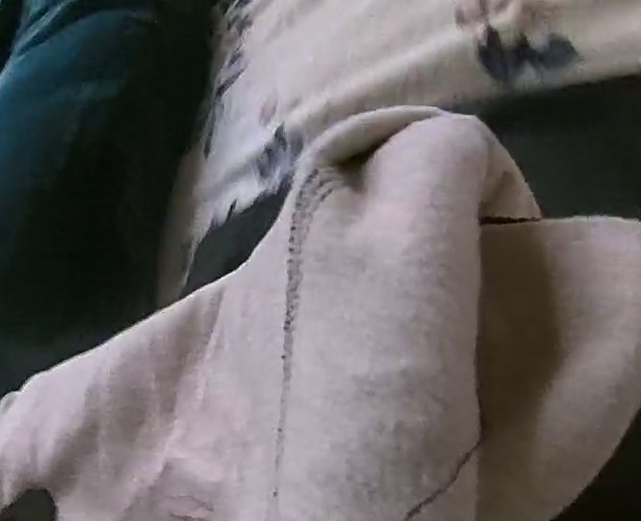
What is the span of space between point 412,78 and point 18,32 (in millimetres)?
450

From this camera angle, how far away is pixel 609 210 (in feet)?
0.63

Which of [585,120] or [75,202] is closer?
[585,120]

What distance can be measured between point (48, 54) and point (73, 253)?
194mm

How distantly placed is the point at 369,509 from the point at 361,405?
0.044 ft

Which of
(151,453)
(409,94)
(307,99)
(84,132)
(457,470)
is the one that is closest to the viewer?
(457,470)

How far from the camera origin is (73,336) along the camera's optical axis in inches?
17.80

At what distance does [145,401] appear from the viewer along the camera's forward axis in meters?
0.21

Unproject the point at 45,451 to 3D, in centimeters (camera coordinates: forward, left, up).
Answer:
(23.4, 12.5, -8.1)

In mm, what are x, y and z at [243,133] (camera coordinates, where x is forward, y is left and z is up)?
(431, 57, 96)

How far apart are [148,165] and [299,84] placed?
0.16 meters

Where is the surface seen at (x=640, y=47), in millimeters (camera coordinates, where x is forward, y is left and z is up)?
(210, -130, 95)

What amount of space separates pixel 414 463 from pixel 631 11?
9.30 inches

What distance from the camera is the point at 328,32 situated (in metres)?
0.38

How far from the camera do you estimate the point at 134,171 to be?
1.547 ft

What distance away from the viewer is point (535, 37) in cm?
25.1

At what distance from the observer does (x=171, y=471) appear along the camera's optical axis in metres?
0.19

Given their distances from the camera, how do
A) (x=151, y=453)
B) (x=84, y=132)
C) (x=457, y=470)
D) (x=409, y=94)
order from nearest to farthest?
(x=457, y=470)
(x=151, y=453)
(x=409, y=94)
(x=84, y=132)

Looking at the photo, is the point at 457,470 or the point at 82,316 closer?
the point at 457,470

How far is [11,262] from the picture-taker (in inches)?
16.35

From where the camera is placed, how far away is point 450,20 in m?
0.30

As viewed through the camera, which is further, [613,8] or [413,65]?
[413,65]
